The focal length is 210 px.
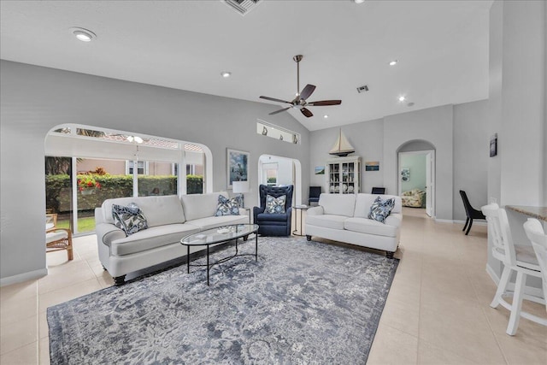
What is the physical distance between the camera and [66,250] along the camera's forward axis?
3.35m

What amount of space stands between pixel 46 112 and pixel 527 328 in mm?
5448

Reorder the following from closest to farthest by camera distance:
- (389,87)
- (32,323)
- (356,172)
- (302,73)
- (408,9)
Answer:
1. (32,323)
2. (408,9)
3. (302,73)
4. (389,87)
5. (356,172)

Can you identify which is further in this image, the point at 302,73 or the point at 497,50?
the point at 302,73

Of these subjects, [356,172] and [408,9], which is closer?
[408,9]

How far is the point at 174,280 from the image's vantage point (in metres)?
2.45

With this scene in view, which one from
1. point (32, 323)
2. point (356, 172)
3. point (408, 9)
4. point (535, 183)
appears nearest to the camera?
point (32, 323)

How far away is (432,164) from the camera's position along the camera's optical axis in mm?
5926

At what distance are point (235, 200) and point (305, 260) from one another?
1951mm

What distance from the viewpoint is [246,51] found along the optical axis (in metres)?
2.91

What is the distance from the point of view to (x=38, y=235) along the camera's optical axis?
102 inches

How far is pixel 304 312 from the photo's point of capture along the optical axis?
6.09 feet

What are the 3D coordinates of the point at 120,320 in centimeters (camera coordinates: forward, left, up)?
(179, 132, -119)

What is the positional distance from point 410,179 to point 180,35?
9644 millimetres

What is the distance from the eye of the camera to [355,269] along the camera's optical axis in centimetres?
271

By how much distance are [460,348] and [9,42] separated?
4820 mm

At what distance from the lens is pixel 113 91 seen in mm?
3287

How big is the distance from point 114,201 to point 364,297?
3.46 metres

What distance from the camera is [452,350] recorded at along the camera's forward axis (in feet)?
4.74

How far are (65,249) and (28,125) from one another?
1766mm

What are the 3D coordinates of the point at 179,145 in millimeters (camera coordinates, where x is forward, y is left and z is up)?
(4766, 2154, 846)

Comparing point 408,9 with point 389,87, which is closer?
point 408,9

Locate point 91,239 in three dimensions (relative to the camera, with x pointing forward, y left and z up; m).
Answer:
(4.12, 3.64, -1.14)
